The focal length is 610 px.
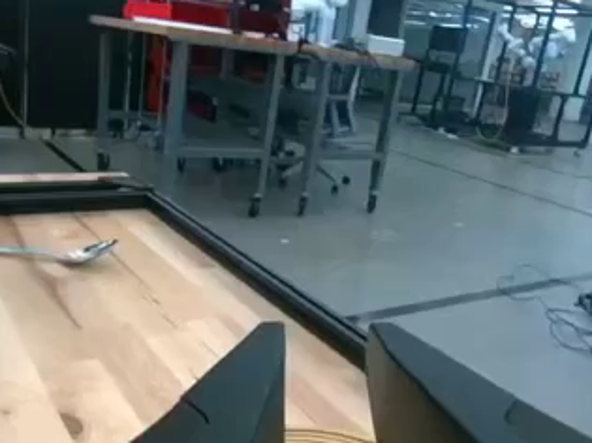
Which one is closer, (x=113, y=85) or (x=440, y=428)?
(x=440, y=428)

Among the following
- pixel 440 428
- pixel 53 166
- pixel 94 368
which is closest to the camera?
pixel 440 428

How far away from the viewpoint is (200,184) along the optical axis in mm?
4041

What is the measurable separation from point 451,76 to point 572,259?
270.6cm

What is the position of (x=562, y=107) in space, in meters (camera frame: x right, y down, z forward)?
(2.438, -1.037, 5.724)

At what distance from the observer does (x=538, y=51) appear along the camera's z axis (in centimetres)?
571.5

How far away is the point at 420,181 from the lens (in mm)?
5068

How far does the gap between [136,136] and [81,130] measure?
15.70 inches

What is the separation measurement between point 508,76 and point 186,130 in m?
3.52

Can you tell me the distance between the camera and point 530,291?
303.5cm

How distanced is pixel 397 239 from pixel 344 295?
0.98m

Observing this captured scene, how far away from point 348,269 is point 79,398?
2595 mm

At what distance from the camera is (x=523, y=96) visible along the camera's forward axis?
5.81 meters

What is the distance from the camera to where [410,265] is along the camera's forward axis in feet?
10.32

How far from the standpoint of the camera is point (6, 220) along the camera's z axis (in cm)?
68.6

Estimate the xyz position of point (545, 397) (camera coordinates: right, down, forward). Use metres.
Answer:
(0.844, 0.596, 2.081)

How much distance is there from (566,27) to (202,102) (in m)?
3.73

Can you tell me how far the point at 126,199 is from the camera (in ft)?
2.63

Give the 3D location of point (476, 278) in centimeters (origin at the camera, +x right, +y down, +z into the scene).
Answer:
(90.2, 29.0, 309.9)

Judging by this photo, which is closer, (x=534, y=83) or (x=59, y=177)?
(x=59, y=177)

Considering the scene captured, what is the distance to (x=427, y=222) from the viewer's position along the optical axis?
12.992ft

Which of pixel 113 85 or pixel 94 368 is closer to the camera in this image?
pixel 94 368

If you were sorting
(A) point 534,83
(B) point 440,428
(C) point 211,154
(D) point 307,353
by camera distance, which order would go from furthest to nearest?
(A) point 534,83 → (C) point 211,154 → (D) point 307,353 → (B) point 440,428
